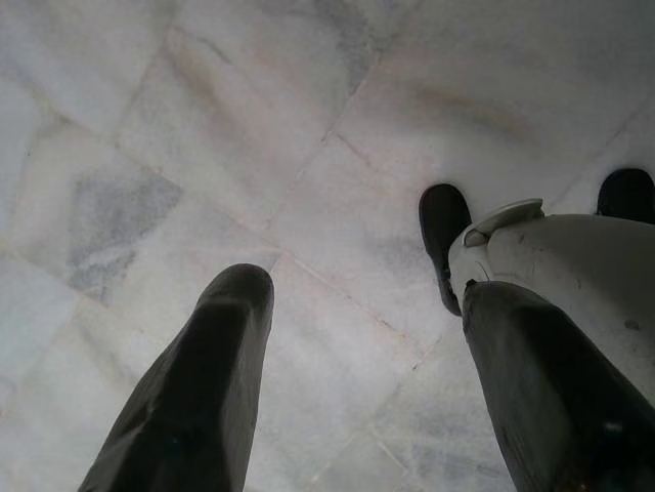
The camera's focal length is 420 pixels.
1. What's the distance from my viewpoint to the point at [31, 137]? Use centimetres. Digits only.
66.7
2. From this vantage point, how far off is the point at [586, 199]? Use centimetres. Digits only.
58.3
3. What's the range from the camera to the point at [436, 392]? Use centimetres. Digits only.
65.9
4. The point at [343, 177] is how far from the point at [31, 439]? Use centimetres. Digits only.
75.2
